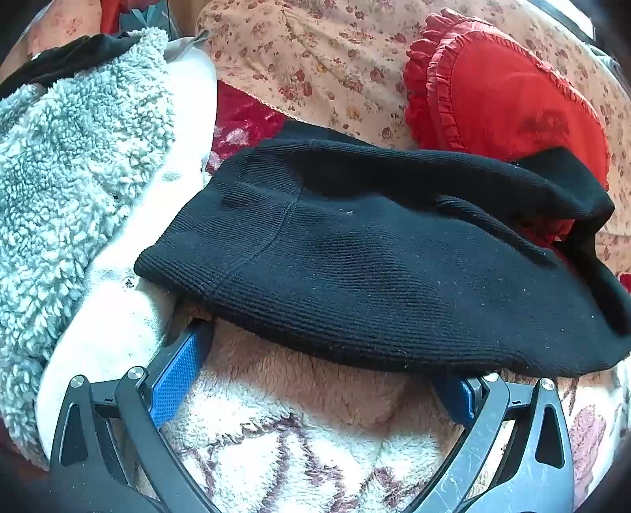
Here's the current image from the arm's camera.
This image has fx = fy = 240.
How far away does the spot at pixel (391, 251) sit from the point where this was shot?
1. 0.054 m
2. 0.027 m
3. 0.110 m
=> 3
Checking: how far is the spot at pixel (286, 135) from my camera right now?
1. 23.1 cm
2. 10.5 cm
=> 1
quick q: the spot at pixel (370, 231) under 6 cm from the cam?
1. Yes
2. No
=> 2
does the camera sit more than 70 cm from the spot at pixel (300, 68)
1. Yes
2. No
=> 2
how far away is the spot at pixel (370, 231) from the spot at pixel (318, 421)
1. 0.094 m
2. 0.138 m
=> 1
